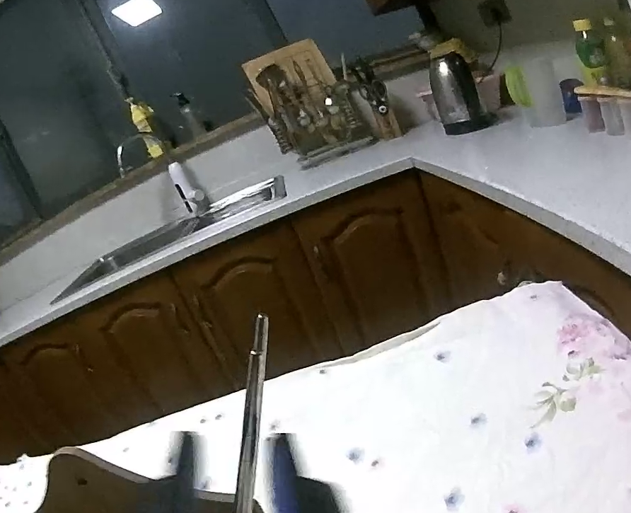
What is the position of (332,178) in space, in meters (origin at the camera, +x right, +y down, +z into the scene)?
(0.052, -0.216, 1.204)

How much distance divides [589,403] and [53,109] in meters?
2.083

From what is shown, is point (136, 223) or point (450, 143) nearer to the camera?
point (450, 143)

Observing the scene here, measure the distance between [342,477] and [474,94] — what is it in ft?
3.586

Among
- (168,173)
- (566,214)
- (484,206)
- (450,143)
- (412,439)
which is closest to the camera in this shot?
(412,439)

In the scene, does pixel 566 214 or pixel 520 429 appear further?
pixel 566 214

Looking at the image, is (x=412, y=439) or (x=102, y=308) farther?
(x=102, y=308)

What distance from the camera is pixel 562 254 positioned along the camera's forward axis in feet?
1.757

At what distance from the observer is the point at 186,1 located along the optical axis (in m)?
1.589

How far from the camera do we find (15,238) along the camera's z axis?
1.661 meters

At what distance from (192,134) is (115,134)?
36.2 centimetres

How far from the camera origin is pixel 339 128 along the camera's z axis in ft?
4.850

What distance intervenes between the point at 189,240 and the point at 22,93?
1.294 meters

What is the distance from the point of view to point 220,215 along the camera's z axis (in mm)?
1377

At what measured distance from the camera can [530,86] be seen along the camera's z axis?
0.921 meters

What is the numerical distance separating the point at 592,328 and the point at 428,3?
1756 mm

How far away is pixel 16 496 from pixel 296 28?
182.3cm

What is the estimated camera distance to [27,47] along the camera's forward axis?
5.037ft

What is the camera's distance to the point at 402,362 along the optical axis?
1.380ft

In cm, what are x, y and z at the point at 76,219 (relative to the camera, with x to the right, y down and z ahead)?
(-97.8, -18.4, 162.1)

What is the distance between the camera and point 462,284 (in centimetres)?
112.3

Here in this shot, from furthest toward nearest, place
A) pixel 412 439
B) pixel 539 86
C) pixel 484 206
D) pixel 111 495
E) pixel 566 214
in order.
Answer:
pixel 539 86, pixel 484 206, pixel 566 214, pixel 412 439, pixel 111 495

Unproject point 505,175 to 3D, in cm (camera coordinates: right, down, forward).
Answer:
(34.4, -15.3, 72.3)
